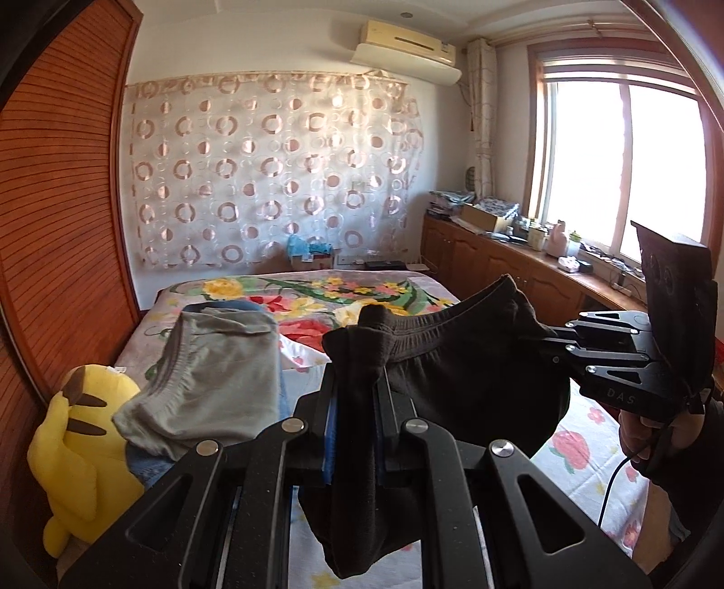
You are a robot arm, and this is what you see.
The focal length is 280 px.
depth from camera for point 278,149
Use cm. Point 278,149 lies at roughly 161 cm from the camera.
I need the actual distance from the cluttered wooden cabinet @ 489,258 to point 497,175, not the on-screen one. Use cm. The estimated distance from point 497,175 to the cluttered wooden cabinet @ 489,258 is 76 cm.
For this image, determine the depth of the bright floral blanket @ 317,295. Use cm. In camera coordinates, the bright floral blanket @ 317,295 has a depth of 121 cm.
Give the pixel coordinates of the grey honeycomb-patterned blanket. This photo doesn't show any grey honeycomb-patterned blanket.
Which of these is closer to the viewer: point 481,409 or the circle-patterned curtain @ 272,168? Of point 481,409 and the circle-patterned curtain @ 272,168, the one in front from the camera's view is point 481,409.
